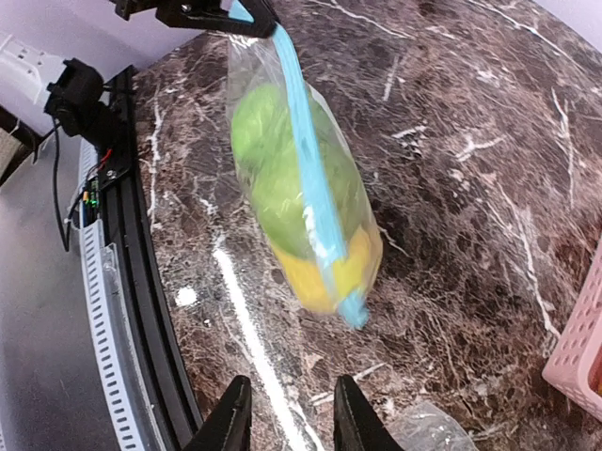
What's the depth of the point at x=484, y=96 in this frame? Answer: Maybe 312 mm.
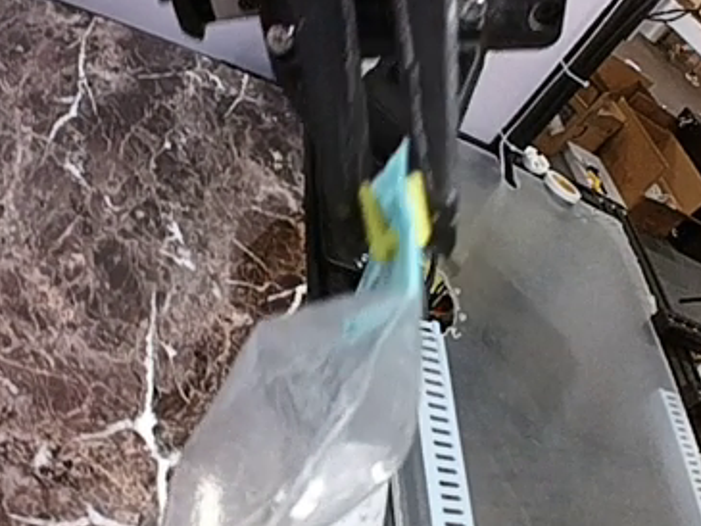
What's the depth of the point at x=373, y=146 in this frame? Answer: Maybe 95 mm.
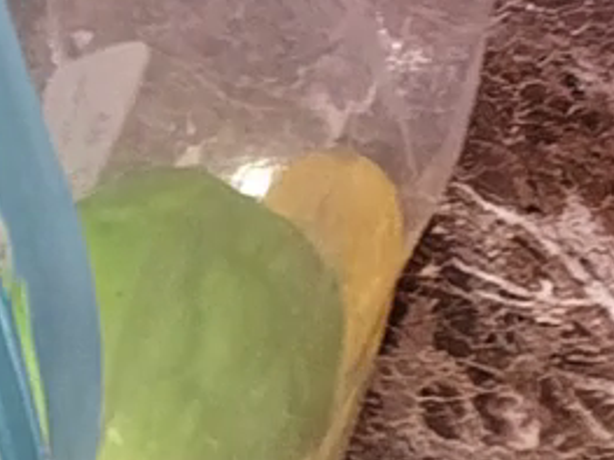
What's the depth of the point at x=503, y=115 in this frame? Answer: Maybe 269 mm.
